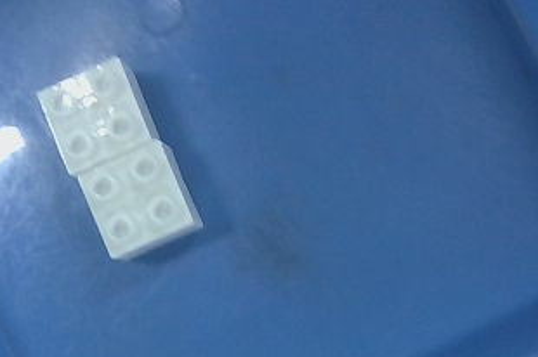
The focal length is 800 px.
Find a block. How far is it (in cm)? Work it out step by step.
Location: (137, 196)
Edges: (120, 155), (158, 245)
Apparent size = √((158 - 120)² + (245 - 155)²) = 98 px
Physical size ≈ 3.3 cm
Depth = focal length × physical size / apparent size = 800 × 3.3 / 98 = 26.9 cm
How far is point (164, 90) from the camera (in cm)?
29.3
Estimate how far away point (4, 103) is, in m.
0.30
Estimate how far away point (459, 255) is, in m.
0.28
